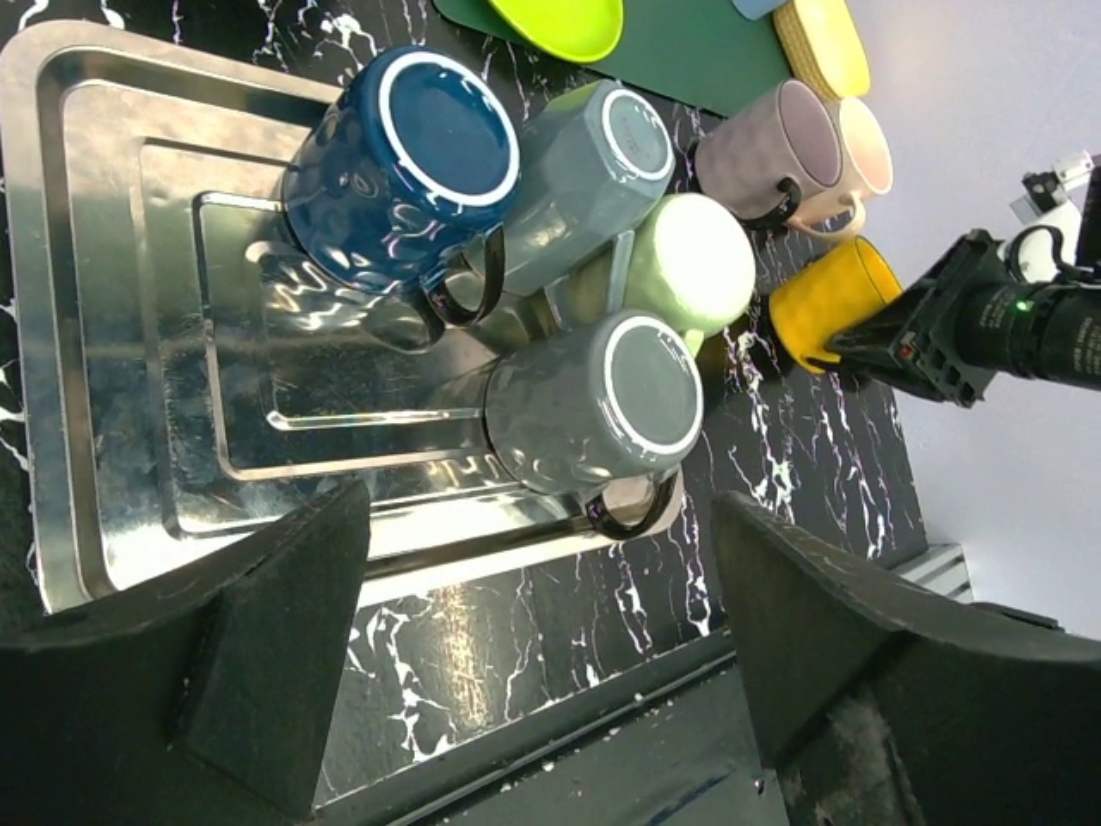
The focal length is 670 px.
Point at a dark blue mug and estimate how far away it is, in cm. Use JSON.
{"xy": [406, 172], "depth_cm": 26.8}
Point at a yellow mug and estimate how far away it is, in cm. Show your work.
Location: (838, 291)
Endpoints: (783, 344), (887, 264)
Span in the image = √((887 − 783)² + (344 − 264)²) = 131 px
Real span ≈ 10.2 cm
Distance from the camera = focal length × real span / span in the image = 670 × 10.2 / 131 = 52.2 cm
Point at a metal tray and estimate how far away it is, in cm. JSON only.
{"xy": [209, 386], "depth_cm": 28.6}
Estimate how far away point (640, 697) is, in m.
0.409
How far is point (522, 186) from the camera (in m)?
0.328
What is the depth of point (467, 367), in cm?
37.4
